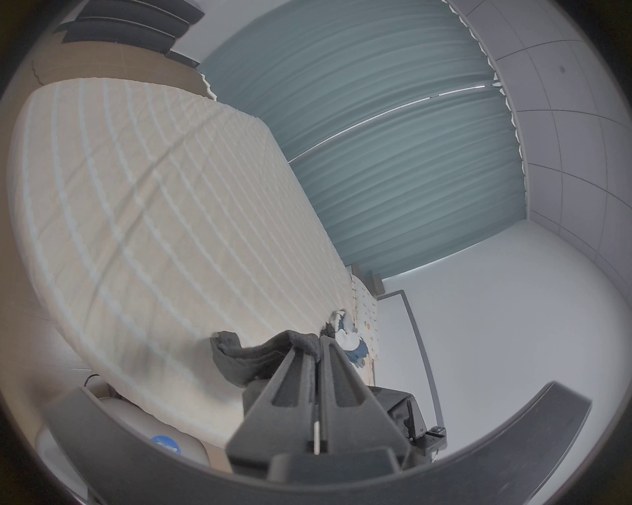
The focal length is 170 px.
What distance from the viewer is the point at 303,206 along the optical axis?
1.191 meters

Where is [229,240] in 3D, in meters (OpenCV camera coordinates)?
(-0.246, -0.036, 0.460)

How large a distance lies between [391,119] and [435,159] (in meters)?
0.565

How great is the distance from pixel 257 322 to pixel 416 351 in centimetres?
129.4

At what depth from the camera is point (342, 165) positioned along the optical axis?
1496 mm

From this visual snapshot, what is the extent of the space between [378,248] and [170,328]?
191.2 cm

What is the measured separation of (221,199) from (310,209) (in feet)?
2.991

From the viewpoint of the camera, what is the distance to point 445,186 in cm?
140.6

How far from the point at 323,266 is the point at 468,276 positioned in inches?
60.55

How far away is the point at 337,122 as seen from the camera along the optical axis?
51.38 inches

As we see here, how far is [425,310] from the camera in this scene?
1.378m

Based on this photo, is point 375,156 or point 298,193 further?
point 375,156

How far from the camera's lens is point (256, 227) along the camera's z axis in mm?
603

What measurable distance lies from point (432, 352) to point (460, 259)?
1184 millimetres

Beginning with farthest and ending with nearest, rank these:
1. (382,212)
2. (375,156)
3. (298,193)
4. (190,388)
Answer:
(382,212) > (375,156) > (298,193) > (190,388)

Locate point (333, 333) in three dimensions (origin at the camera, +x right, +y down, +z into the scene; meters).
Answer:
(0.079, 0.358, 0.711)

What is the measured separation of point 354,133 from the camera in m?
1.335

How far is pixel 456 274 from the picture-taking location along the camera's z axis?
147.7 centimetres

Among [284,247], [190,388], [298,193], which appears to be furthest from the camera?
[298,193]

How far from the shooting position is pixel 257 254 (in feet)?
1.809

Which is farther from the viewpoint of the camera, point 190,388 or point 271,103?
point 271,103

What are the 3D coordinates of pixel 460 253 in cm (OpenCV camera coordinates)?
(173.2, 1.8, 165.5)
